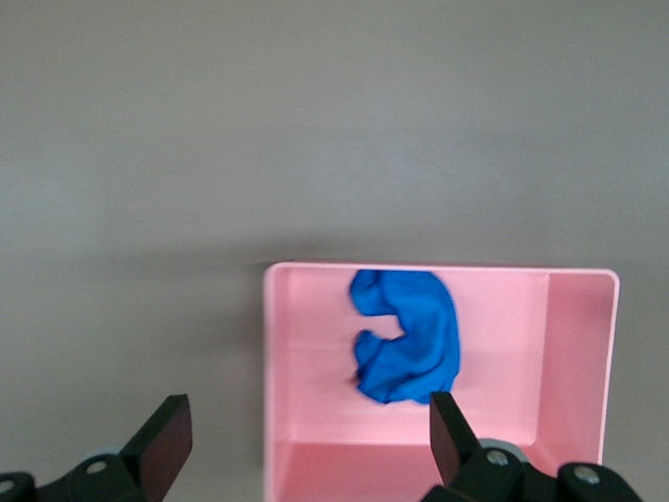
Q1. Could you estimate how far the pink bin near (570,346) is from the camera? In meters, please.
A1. About 0.433 m

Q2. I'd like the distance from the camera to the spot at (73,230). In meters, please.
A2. About 0.453 m

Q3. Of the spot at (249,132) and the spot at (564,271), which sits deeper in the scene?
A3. The spot at (249,132)

